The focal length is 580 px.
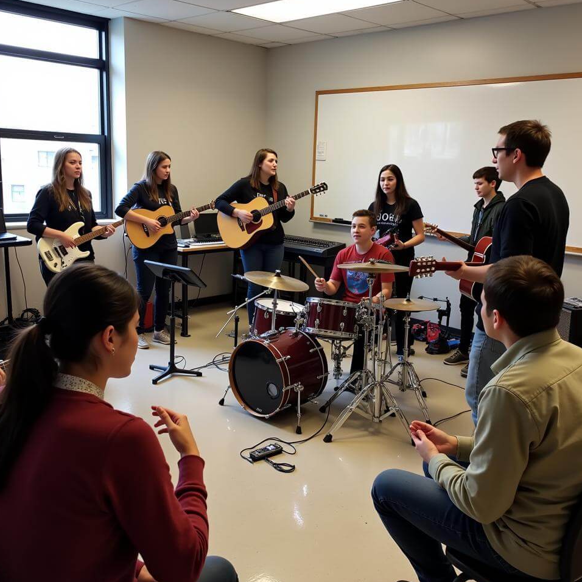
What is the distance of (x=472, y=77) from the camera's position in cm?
494

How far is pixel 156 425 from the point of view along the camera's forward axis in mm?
1327

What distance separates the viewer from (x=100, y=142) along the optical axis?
5.57 metres

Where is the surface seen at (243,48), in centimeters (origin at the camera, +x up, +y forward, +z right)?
(265, 631, -51)

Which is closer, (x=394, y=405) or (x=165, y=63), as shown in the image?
(x=394, y=405)

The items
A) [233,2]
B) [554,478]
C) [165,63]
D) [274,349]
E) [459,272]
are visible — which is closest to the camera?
[554,478]

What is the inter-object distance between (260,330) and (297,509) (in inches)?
60.2

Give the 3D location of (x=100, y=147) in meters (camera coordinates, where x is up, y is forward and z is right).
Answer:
(1.38, 5.59, -1.83)

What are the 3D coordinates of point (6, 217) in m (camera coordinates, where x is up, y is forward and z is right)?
(0.64, 5.02, -2.46)

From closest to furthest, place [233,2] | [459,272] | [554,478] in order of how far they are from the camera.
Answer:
[554,478] < [459,272] < [233,2]

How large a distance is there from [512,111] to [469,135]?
0.40 m

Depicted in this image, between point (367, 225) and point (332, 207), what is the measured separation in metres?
2.46

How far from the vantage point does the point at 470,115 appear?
498 centimetres

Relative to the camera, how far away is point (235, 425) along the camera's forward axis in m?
3.47

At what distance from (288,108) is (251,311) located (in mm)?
2788

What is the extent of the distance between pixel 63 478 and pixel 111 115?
516 cm

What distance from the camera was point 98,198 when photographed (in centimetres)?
565

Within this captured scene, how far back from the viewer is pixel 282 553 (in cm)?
232

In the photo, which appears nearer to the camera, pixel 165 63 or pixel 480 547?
pixel 480 547

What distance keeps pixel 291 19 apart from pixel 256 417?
3535mm

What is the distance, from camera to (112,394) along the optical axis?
3.85m

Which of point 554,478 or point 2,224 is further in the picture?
point 2,224

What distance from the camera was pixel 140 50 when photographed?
17.7ft
